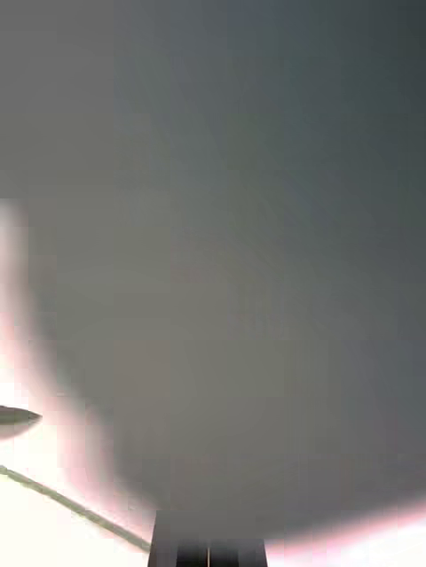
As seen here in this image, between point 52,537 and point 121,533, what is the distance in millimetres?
49

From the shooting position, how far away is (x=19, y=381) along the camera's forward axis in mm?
321

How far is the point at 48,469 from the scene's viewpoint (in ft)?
0.92

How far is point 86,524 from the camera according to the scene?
0.26m

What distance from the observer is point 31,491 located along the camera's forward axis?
0.27 metres

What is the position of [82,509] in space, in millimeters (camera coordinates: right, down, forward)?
(-100, 177, 268)

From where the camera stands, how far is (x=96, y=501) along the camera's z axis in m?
0.28

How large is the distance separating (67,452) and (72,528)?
0.187ft

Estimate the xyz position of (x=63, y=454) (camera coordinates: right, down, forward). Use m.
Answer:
(-0.125, 0.145, 0.293)

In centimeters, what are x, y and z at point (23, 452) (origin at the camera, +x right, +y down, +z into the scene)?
(-15.5, 14.0, 28.5)

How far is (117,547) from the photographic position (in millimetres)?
259

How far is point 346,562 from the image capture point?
0.29 meters

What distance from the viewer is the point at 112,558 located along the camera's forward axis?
25.4cm

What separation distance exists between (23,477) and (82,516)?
0.181 feet

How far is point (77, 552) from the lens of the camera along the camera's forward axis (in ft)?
0.82
